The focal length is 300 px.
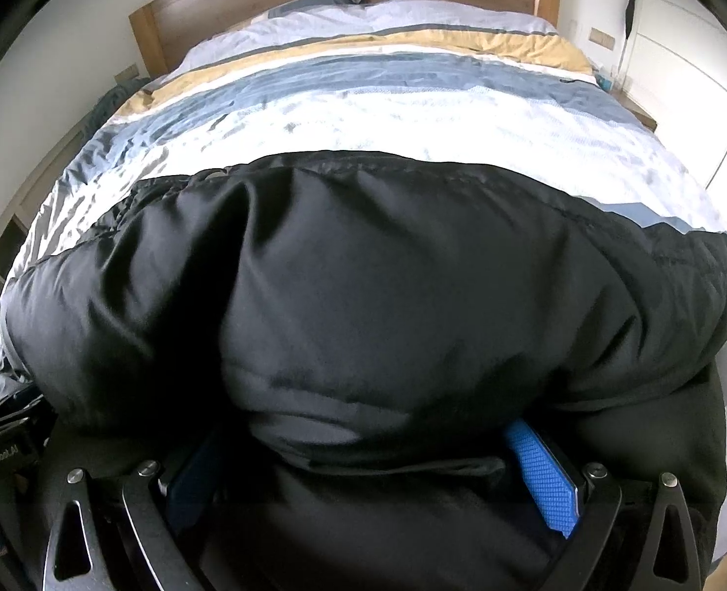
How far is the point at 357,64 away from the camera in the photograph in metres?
0.539

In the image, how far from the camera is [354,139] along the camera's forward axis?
1.124 ft

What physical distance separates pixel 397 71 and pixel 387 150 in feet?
1.114

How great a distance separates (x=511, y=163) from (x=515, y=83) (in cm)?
37.1

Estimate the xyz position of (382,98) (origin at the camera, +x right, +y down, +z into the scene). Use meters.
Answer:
(0.027, -0.317, 0.413)

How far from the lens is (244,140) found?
0.381m

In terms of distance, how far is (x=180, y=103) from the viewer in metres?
0.595

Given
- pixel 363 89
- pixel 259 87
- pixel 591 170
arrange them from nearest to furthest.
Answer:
pixel 591 170, pixel 363 89, pixel 259 87

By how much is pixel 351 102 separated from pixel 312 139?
12.9cm

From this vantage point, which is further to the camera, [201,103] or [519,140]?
[201,103]

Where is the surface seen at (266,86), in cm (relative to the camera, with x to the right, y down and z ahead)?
(-21.0, -45.4, 51.6)

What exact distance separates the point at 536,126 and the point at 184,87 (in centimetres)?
102.3

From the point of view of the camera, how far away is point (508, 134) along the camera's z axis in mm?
333

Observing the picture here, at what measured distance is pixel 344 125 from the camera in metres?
0.367

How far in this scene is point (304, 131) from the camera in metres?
0.368

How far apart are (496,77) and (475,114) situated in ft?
0.850

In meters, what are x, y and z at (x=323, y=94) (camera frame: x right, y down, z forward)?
(-0.072, -0.350, 0.440)

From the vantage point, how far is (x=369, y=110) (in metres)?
0.388

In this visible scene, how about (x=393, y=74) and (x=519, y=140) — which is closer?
(x=519, y=140)

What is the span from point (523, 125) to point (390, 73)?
0.300 meters

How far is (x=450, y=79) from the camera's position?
1.490 feet

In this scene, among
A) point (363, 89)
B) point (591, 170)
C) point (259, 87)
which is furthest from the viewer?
point (259, 87)

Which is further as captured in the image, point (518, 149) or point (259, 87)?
point (259, 87)
